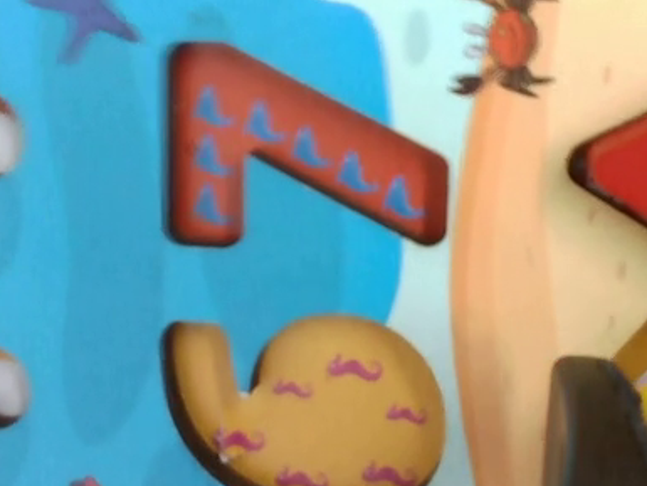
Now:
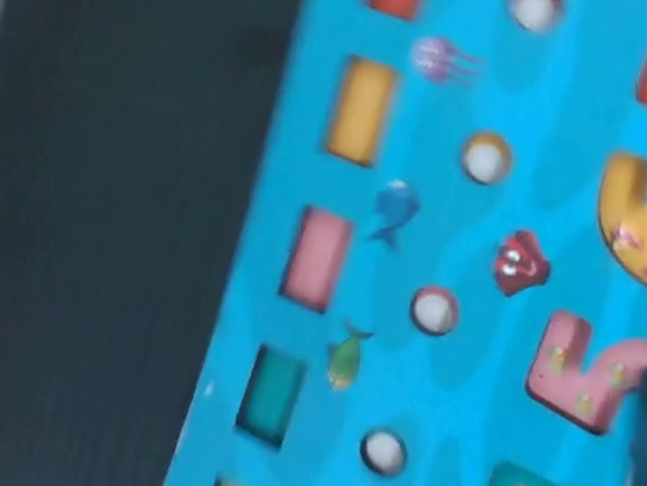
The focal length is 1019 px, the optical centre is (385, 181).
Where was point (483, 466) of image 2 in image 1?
out of view
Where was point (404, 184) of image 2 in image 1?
out of view
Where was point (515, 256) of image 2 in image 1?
out of view
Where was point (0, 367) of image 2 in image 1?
out of view
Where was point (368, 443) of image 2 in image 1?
out of view
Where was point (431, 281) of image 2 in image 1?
out of view
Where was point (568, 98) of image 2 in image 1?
[80, 265]
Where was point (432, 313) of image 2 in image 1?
out of view
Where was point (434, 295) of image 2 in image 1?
out of view
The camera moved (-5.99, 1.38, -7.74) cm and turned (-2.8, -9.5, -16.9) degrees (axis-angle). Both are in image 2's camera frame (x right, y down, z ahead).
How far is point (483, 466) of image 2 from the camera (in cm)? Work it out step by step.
Same point in image 1: out of view, so can't triangulate
Depth by eye ≈ 24.5 cm
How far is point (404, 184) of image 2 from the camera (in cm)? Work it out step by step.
Same point in image 1: out of view, so can't triangulate
Depth by eye ≈ 24.3 cm
